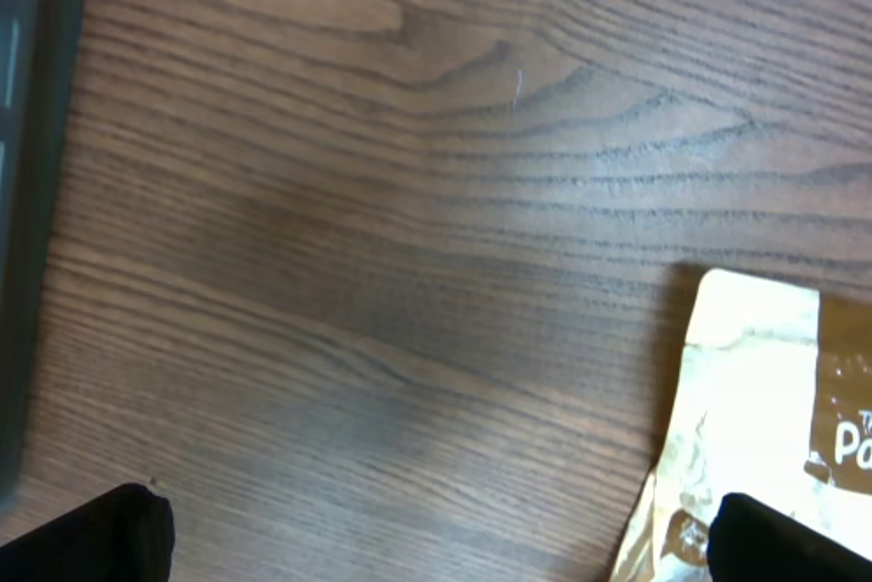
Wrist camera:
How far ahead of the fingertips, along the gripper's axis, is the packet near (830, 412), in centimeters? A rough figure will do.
9 cm.

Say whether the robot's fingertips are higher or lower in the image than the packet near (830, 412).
Lower.

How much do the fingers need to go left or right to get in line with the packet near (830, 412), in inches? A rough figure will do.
Right by 5 in.

